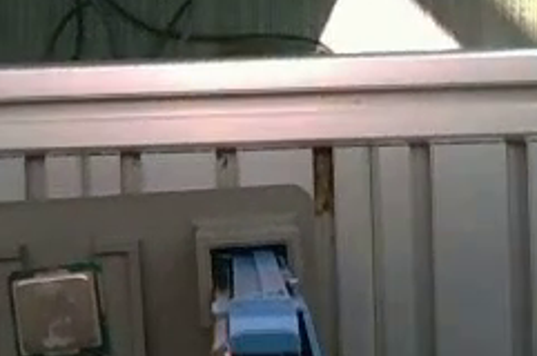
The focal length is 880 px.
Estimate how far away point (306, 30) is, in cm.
119.4
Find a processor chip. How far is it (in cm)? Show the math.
Location: (59, 323)
Edges: (13, 319), (99, 309)
Size in the image = √((99 − 13)² + (319 − 309)²) = 87 px
Actual size ≈ 3.4 cm
Depth = focal length × actual size ÷ size in the image = 880 × 3.4 ÷ 87 = 34.4 cm
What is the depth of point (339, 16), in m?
1.194
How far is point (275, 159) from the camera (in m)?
0.364
